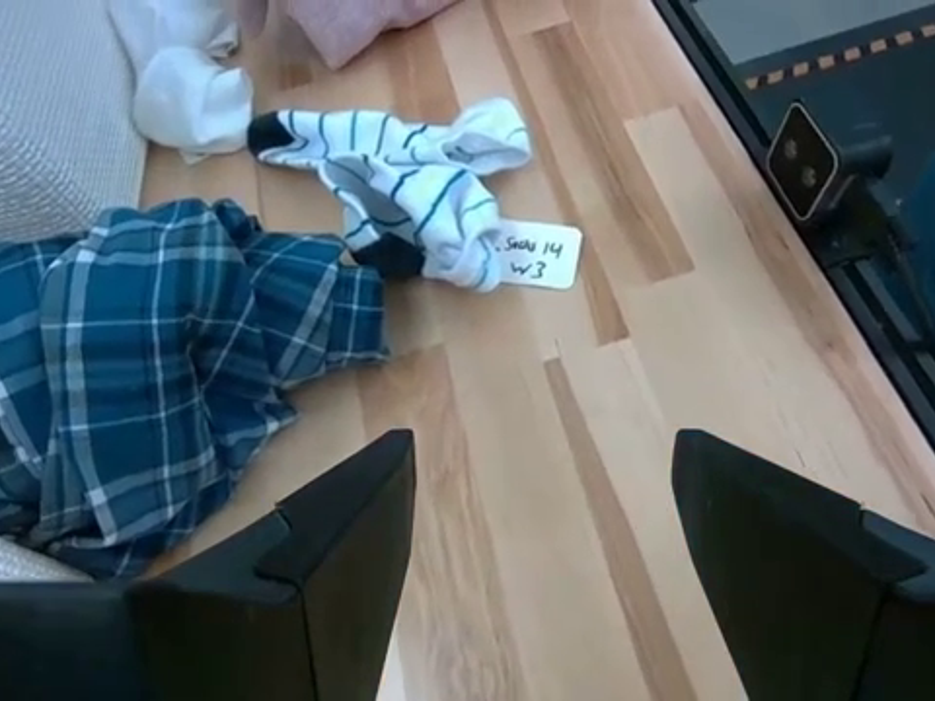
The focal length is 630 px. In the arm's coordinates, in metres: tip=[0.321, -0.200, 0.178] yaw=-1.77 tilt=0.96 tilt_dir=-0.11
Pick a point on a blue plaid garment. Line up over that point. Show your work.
Blue plaid garment: at (71, 370)
Going straight down, the gripper lands at: (567, 648)
Offset right in the image ~ -0.164 m
Offset up in the image ~ 0.075 m
Image right, in the arm's axes = (cos(yaw), sin(yaw)) = (cos(-1.77), sin(-1.77)) = (-0.198, -0.980)
Image up, in the arm's axes = (-sin(yaw), cos(yaw)) = (0.980, -0.198)
Move = offset right * image right + offset up * image up = -0.164 * (-0.198, -0.980) + 0.075 * (0.980, -0.198) = (0.106, 0.146) m
Goal = tip + move = (0.321, -0.200) + (0.106, 0.146) = (0.427, -0.054) m
Distance to move = sqrt(0.106**2 + 0.146**2) = 0.180 m
Lined up before the move (within 0.02 m)? 0.180 >= 0.02, so no
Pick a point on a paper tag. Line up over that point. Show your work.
Paper tag: at (526, 258)
Going straight down, the gripper lands at: (567, 648)
Offset right in the image ~ -0.006 m
Offset up in the image ~ 0.186 m
Image right, in the arm's axes = (cos(yaw), sin(yaw)) = (cos(-1.77), sin(-1.77)) = (-0.198, -0.980)
Image up, in the arm's axes = (-sin(yaw), cos(yaw)) = (0.980, -0.198)
Move = offset right * image right + offset up * image up = -0.006 * (-0.198, -0.980) + 0.186 * (0.980, -0.198) = (0.183, -0.031) m
Goal = tip + move = (0.321, -0.200) + (0.183, -0.031) = (0.504, -0.231) m
Distance to move = sqrt(0.183**2 + (-0.031)**2) = 0.186 m
Lined up before the move (within 0.02 m)? 0.186 >= 0.02, so no
